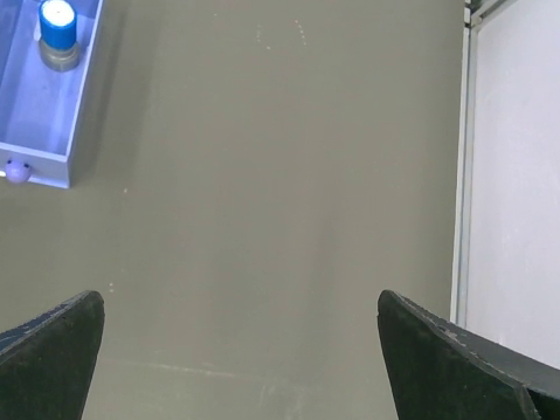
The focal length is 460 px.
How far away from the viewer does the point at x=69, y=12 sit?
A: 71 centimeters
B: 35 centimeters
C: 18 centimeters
B: 35 centimeters
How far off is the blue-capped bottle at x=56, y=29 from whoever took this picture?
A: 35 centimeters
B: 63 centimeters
A: 35 centimeters
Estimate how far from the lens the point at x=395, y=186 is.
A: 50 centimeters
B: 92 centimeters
A: 50 centimeters
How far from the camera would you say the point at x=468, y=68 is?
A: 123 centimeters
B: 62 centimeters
B: 62 centimeters
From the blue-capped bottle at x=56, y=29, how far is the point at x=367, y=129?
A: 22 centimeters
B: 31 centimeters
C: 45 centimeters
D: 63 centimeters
B: 31 centimeters
